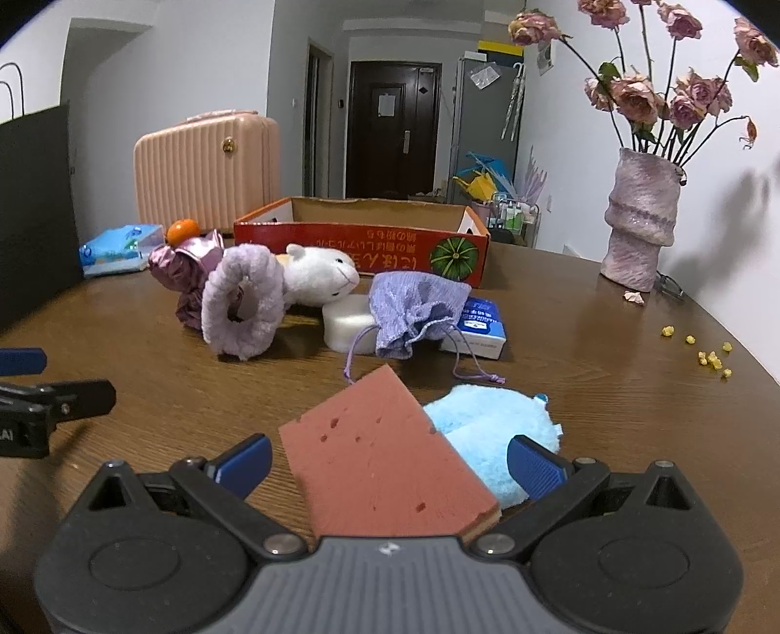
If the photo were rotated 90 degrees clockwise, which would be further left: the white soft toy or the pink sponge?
the pink sponge
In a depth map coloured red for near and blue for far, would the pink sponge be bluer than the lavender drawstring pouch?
no
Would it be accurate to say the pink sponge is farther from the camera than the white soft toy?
no
